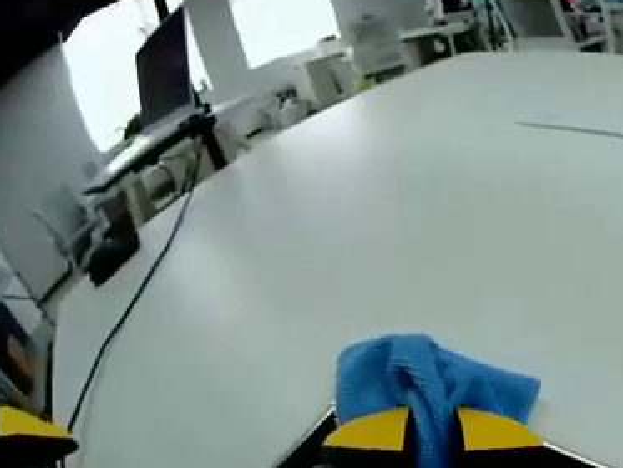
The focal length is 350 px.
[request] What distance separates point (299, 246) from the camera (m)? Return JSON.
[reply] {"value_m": 0.295}
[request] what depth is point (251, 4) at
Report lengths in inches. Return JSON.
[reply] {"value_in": 162.6}
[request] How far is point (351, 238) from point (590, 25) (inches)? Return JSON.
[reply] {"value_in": 101.8}
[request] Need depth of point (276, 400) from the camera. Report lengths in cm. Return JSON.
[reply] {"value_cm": 17.5}
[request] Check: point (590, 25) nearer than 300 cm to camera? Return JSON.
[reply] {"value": true}
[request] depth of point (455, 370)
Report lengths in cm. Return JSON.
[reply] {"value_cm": 10.4}
